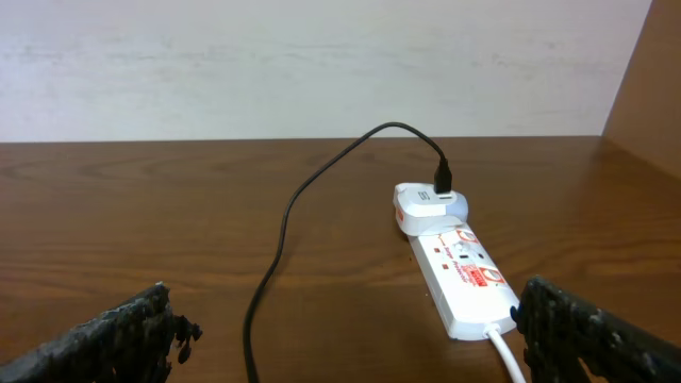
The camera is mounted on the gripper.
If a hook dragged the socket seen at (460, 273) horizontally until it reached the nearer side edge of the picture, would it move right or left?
right
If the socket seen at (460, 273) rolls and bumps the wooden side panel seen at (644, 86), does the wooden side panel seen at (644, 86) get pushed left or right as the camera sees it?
right
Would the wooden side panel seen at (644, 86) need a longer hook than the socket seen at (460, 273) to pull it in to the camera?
yes
